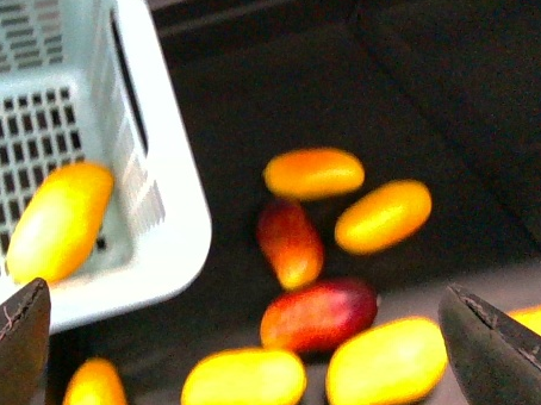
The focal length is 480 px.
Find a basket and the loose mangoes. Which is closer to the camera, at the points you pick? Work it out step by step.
Basket: at (170, 216), depth ≈ 26.1 cm
Loose mangoes: at (243, 384), depth ≈ 40.1 cm
Compare the depths: 26.1 < 40.1
Closer: basket
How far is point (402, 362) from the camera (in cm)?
37.9
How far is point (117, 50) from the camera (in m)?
0.30
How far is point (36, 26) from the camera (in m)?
0.41
